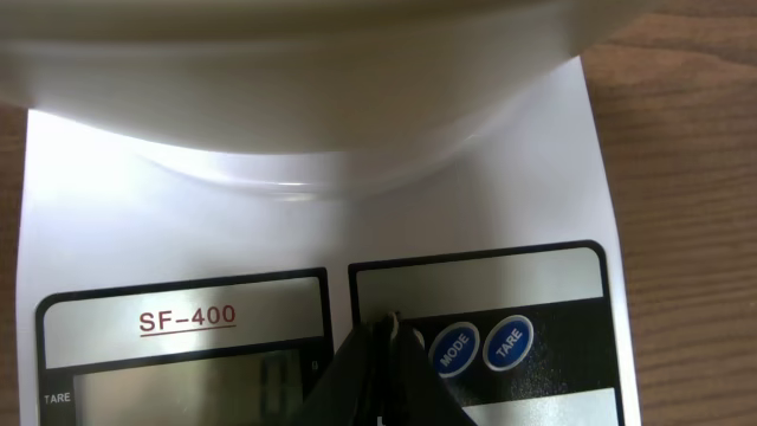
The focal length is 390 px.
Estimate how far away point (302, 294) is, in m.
0.093
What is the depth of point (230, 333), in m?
0.091
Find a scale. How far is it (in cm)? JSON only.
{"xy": [201, 284], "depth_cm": 9.2}
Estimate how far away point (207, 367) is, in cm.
9.0
